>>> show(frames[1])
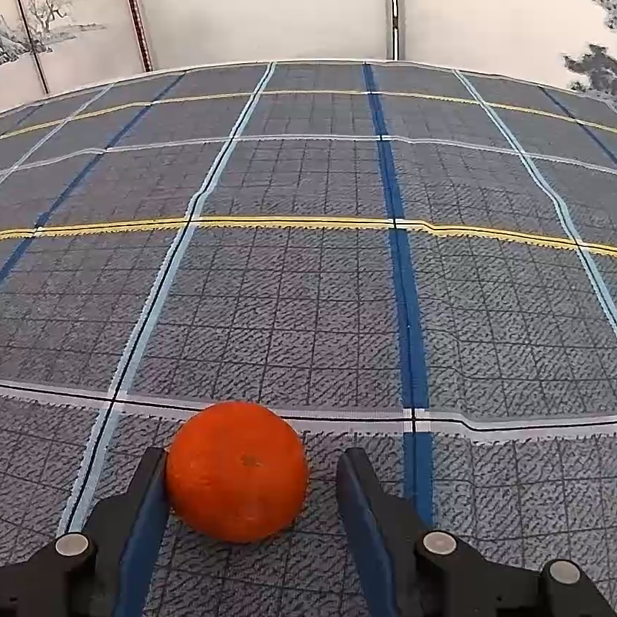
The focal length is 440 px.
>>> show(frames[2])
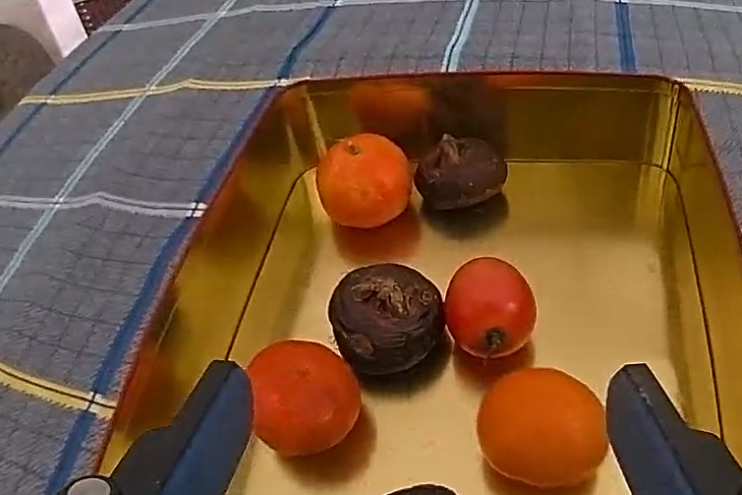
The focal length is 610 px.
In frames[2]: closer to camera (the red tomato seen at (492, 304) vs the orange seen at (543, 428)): orange
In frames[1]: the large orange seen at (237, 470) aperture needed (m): 0.036
